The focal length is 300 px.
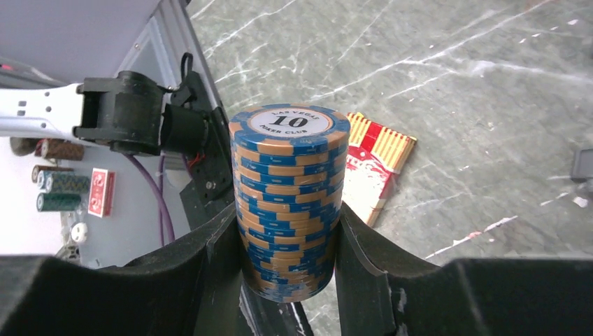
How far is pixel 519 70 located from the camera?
0.756ft

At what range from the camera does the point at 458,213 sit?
0.246m

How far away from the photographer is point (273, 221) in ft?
0.323

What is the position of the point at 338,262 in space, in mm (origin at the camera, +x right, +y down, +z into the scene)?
(14, 37, 117)

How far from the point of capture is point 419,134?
26.9 centimetres

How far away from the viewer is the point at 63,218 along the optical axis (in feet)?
2.359

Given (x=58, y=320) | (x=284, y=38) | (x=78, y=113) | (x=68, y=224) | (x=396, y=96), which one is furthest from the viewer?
(x=68, y=224)

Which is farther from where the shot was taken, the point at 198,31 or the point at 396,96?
the point at 198,31

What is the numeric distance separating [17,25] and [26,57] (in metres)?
0.065

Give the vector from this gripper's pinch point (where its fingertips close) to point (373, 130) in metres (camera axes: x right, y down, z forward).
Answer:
(0.070, -0.051, 0.124)

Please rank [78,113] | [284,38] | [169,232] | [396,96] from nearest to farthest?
[396,96] < [78,113] < [284,38] < [169,232]

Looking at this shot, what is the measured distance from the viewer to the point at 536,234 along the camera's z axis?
0.707 ft

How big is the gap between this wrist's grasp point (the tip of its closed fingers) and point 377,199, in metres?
0.136

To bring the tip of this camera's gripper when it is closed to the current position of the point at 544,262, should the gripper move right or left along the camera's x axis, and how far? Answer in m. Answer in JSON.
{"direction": "right", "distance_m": 0.032}

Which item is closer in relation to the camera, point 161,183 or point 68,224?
point 161,183

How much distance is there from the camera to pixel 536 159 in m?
0.220

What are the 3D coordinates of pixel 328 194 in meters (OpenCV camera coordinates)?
(0.009, 0.009, 0.099)

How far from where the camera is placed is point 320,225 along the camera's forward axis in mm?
102

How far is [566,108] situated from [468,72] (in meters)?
0.073

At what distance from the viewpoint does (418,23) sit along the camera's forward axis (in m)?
0.279

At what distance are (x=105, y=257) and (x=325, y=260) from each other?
2.029 feet

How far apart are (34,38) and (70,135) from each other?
0.345 meters

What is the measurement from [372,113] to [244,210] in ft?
0.734

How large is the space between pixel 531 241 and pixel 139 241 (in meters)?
0.537

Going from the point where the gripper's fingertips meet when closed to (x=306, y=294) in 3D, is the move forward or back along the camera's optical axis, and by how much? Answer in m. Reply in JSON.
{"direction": "back", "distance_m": 0.035}

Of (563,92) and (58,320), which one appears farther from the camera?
(563,92)

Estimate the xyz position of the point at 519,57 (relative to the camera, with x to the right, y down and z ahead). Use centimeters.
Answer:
(16.8, -8.4, 23.1)
